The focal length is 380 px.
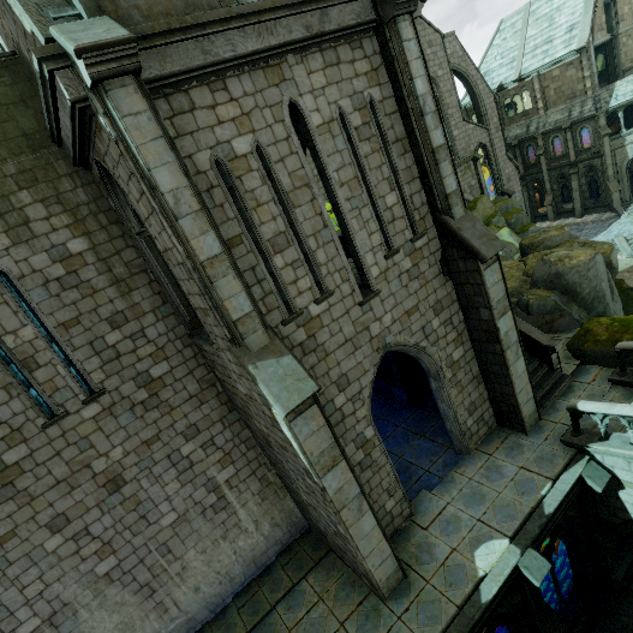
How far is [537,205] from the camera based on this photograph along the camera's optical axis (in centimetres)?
4311

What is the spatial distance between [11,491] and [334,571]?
838 cm

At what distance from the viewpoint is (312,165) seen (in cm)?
2635

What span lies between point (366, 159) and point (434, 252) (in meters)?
3.20

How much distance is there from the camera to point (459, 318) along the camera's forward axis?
11.6 meters

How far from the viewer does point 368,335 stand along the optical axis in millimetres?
9758

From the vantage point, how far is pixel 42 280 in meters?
8.99

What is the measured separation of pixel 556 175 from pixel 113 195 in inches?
1740

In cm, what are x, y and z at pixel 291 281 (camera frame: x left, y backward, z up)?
(56, -854, 74)

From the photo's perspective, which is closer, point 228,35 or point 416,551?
point 228,35

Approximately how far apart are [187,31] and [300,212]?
3646 mm

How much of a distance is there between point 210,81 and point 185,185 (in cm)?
226

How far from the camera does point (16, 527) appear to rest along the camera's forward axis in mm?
8721

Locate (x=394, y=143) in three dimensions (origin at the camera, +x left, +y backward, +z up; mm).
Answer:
(-1955, -9864, 4301)

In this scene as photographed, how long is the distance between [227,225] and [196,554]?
9.12 meters

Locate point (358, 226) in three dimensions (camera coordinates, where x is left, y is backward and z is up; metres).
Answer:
(-1.02, -9.42, 2.15)

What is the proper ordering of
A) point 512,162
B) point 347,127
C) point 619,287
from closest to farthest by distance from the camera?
point 347,127 → point 619,287 → point 512,162

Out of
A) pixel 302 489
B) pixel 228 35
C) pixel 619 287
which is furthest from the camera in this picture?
pixel 619 287

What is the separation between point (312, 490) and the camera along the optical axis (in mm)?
8870

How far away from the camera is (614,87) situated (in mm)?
34948

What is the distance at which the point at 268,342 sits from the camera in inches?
305

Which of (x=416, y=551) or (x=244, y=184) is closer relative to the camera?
(x=244, y=184)

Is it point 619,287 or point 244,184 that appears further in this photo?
point 619,287
